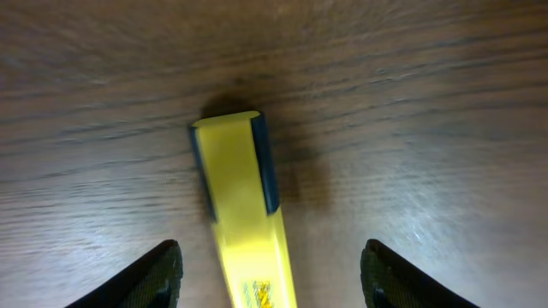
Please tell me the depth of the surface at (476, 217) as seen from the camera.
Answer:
The surface at (476, 217) appears at a camera distance of 11 centimeters.
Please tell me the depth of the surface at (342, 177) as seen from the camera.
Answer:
The surface at (342, 177) appears at a camera distance of 10 centimeters.
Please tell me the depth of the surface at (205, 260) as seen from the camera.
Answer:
The surface at (205, 260) appears at a camera distance of 11 centimeters.
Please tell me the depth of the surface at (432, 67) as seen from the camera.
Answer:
The surface at (432, 67) appears at a camera distance of 9 centimeters.
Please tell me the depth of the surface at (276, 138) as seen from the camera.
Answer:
The surface at (276, 138) appears at a camera distance of 10 centimeters.
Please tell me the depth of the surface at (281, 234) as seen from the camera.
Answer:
The surface at (281, 234) appears at a camera distance of 10 centimeters.
